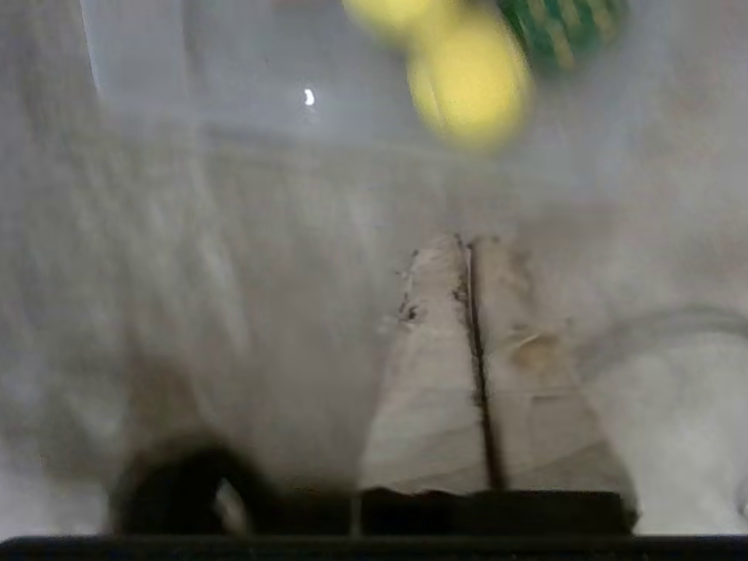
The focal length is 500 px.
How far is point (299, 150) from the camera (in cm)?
33.9
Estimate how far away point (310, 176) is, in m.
0.348
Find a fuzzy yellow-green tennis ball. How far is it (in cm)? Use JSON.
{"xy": [471, 80], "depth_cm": 25.5}
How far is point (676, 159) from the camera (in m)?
0.324
